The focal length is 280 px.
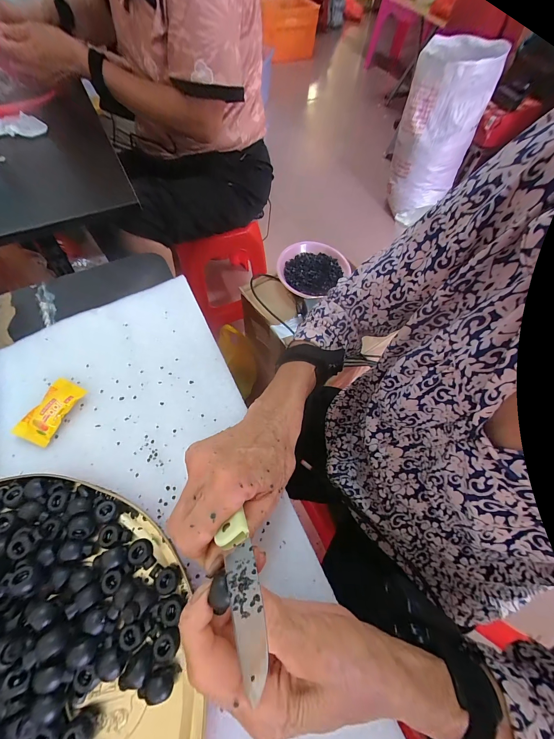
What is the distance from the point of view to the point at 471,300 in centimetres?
23.3

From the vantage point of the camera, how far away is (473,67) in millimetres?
990

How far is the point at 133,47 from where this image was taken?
1.831ft

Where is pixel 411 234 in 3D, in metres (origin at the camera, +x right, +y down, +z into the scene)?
(0.128, -0.129, 0.266)

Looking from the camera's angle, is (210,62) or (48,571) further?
(210,62)

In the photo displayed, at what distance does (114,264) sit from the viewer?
37.0cm

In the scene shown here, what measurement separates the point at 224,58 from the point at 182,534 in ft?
2.31

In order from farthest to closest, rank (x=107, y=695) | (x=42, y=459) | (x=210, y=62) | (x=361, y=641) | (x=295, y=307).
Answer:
(x=295, y=307), (x=210, y=62), (x=42, y=459), (x=107, y=695), (x=361, y=641)

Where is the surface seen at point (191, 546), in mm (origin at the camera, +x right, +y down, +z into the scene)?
(-52, 108, 170)

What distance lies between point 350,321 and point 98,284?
12.59 inches

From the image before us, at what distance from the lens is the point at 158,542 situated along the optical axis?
0.23 metres

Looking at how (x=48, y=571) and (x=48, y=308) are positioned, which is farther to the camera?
(x=48, y=308)

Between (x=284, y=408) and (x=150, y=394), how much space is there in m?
0.14

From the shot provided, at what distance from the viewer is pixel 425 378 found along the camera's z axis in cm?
25.6

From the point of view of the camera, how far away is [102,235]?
0.48 m

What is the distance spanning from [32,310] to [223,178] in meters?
0.54

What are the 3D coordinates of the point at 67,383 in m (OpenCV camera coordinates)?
(-0.209, 0.014, 0.279)

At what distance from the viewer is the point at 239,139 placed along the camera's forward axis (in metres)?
0.63

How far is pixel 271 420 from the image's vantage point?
239 mm

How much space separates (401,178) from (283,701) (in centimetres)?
180.8

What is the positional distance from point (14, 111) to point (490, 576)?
987 mm

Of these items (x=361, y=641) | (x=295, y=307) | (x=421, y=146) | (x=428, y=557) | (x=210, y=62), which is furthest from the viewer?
(x=421, y=146)

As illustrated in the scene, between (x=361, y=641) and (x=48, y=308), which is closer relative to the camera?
(x=361, y=641)
